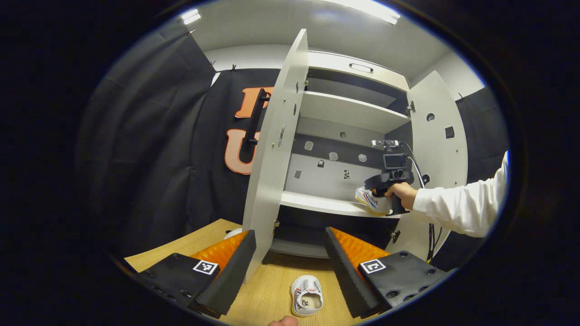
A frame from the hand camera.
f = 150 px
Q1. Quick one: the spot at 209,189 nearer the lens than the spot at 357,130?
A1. No

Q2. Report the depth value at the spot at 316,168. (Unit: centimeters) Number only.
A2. 72.6

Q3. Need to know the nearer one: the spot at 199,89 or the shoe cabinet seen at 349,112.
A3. shoe cabinet seen at 349,112

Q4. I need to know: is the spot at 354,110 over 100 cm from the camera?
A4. No

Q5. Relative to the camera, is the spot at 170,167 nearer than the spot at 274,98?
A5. No

